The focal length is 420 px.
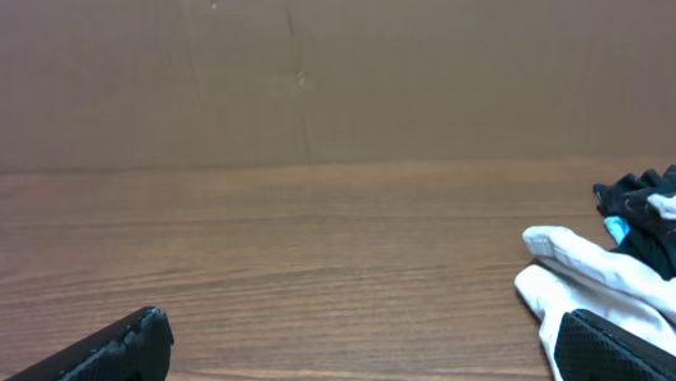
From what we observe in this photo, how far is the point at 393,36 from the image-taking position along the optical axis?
543 mm

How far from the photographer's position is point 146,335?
0.088 meters

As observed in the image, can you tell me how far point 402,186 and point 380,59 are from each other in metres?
0.175

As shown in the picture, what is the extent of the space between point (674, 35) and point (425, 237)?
432 mm

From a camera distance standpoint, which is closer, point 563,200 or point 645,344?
point 645,344

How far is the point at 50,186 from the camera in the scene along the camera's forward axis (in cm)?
65.3

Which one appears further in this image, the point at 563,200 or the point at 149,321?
the point at 563,200

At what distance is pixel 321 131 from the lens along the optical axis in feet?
2.030

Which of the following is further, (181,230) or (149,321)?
(181,230)

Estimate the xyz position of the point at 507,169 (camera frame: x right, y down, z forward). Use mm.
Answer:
(237, -29, 567)

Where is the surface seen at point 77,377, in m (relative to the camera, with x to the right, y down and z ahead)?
(-0.041, 0.030, 0.069)

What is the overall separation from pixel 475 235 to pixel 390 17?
0.300 m

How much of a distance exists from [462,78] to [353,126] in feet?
0.550

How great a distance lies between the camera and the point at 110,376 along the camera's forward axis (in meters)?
0.077

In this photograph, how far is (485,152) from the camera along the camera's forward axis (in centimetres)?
60.7

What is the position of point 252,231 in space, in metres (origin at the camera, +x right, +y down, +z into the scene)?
(-0.098, 0.047, 0.488)

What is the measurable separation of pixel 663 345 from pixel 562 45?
1.344 feet

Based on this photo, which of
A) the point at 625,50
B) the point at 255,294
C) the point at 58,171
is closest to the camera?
the point at 255,294

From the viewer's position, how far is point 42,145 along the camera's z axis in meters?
0.681

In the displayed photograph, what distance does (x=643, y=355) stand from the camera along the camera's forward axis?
67mm

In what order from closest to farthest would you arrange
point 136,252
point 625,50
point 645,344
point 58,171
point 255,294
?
point 645,344 → point 255,294 → point 136,252 → point 625,50 → point 58,171

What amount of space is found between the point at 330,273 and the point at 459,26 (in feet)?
1.182

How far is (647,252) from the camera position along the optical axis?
0.340 meters
